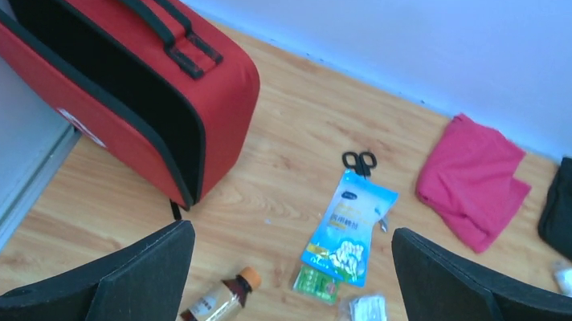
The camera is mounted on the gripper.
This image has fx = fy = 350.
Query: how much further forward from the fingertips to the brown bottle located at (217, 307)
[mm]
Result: 68 mm
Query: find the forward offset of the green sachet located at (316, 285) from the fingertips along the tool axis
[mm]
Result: 118 mm
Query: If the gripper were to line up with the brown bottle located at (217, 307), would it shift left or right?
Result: left
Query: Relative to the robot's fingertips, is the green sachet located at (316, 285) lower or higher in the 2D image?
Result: lower
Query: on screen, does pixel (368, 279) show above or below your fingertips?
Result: below
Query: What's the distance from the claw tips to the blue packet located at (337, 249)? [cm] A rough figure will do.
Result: 36 cm
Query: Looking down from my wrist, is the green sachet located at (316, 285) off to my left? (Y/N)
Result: N
